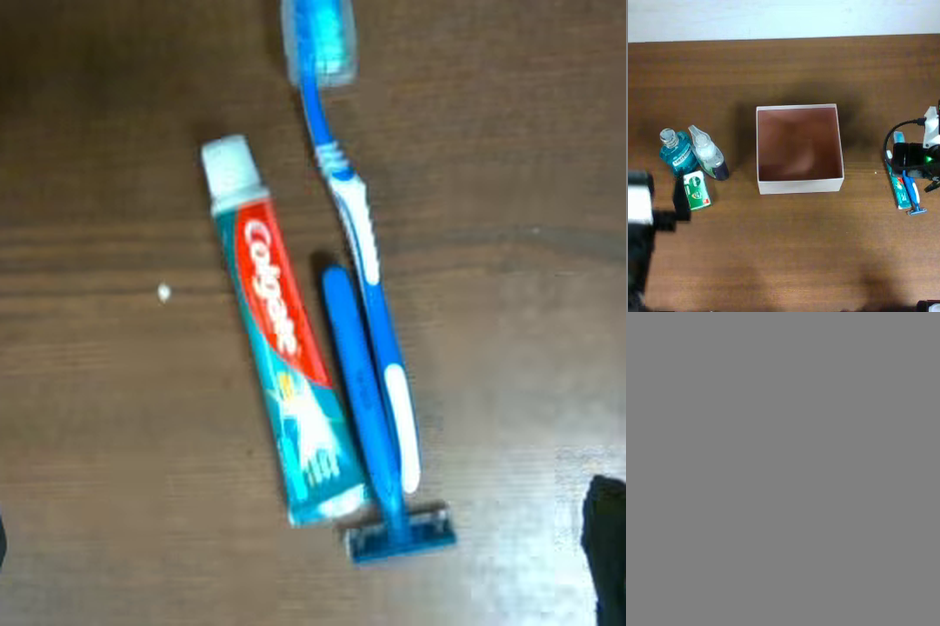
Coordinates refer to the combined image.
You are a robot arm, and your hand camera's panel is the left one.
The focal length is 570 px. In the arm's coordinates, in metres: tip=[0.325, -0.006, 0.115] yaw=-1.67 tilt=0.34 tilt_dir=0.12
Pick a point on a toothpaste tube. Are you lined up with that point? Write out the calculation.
Toothpaste tube: at (277, 350)
Going straight down, the gripper lands at: (296, 377)
Offset right in the image ≈ -0.006 m
Offset up in the image ≈ 0.010 m
Image right, in the arm's axes = (cos(yaw), sin(yaw)) = (cos(-1.67), sin(-1.67)) = (-0.099, -0.995)
Image up, in the arm's axes = (-sin(yaw), cos(yaw)) = (0.995, -0.099)
Move = offset right * image right + offset up * image up = -0.006 * (-0.099, -0.995) + 0.010 * (0.995, -0.099) = (0.011, 0.005) m
Target = tip + move = (0.325, -0.006) + (0.011, 0.005) = (0.336, -0.001) m
Length of the move = sqrt(0.011^2 + 0.005^2) = 0.012 m
Lined up (within 0.02 m)? 0.012 < 0.02, so yes
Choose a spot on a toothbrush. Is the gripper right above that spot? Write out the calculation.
Toothbrush: at (355, 228)
Going straight down, the gripper lands at: (296, 377)
Offset right in the image ≈ 0.021 m
Offset up in the image ≈ 0.053 m
Image right, in the arm's axes = (cos(yaw), sin(yaw)) = (cos(-1.67), sin(-1.67)) = (-0.099, -0.995)
Image up, in the arm's axes = (-sin(yaw), cos(yaw)) = (0.995, -0.099)
Move = offset right * image right + offset up * image up = 0.021 * (-0.099, -0.995) + 0.053 * (0.995, -0.099) = (0.051, -0.026) m
Target = tip + move = (0.325, -0.006) + (0.051, -0.026) = (0.376, -0.032) m
Length of the move = sqrt(0.051^2 + (-0.026)^2) = 0.057 m
Lined up (within 0.02 m)? 0.057 >= 0.02, so no
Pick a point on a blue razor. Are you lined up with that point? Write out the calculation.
Blue razor: at (372, 455)
Going straight down, the gripper lands at: (296, 377)
Offset right in the image ≈ 0.029 m
Offset up in the image ≈ -0.029 m
Image right, in the arm's axes = (cos(yaw), sin(yaw)) = (cos(-1.67), sin(-1.67)) = (-0.099, -0.995)
Image up, in the arm's axes = (-sin(yaw), cos(yaw)) = (0.995, -0.099)
Move = offset right * image right + offset up * image up = 0.029 * (-0.099, -0.995) + (-0.029) * (0.995, -0.099) = (-0.032, -0.026) m
Target = tip + move = (0.325, -0.006) + (-0.032, -0.026) = (0.293, -0.032) m
Length of the move = sqrt((-0.032)^2 + (-0.026)^2) = 0.041 m
Lined up (within 0.02 m)? 0.041 >= 0.02, so no
